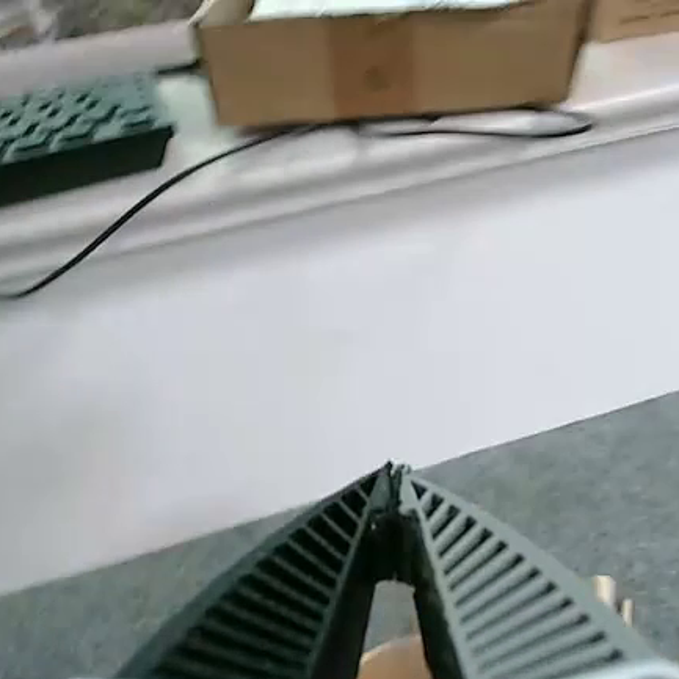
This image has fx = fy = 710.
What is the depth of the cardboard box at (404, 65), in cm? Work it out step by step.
Real span ≈ 17.6 cm
Edges: (203, 65), (576, 65)
Span in pixels = 576 − 203 = 373 px
Distance from the camera = focal length × real span ÷ span in pixels = 710 × 17.6 ÷ 373 = 33.5 cm
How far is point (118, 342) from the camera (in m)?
0.409
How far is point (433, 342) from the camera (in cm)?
46.9
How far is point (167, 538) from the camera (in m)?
0.511
